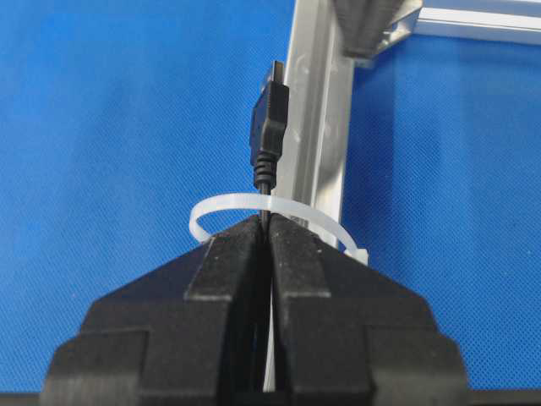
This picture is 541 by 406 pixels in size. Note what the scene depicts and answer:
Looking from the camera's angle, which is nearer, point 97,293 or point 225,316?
point 225,316

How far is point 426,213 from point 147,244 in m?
0.12

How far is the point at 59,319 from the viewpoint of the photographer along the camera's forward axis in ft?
0.72

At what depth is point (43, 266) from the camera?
0.23 meters

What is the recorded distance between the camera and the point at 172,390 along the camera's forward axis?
0.209 feet

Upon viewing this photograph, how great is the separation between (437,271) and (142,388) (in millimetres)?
181

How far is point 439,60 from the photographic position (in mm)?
270

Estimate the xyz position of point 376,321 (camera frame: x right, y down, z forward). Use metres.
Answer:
(0.015, 0.016, 0.078)

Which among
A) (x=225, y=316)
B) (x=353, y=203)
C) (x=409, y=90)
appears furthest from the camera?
(x=409, y=90)

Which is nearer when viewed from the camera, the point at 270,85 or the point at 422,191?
the point at 270,85

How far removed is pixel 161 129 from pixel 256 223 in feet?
0.40

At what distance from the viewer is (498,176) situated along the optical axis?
24.2 centimetres

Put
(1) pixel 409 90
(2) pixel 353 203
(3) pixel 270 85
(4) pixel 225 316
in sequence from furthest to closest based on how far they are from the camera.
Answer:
(1) pixel 409 90, (2) pixel 353 203, (3) pixel 270 85, (4) pixel 225 316

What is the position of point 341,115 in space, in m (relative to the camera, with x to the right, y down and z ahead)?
(0.030, -0.038, 0.222)

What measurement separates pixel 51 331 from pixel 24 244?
1.64 inches

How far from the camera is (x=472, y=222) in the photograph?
0.23m

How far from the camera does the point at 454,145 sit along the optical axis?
0.818 feet

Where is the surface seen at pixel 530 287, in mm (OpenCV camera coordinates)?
(106, 31, 221)

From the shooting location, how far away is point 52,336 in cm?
21.6

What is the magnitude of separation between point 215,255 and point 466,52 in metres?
0.21

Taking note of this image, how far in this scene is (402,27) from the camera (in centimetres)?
25.8

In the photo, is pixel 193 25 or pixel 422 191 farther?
pixel 193 25
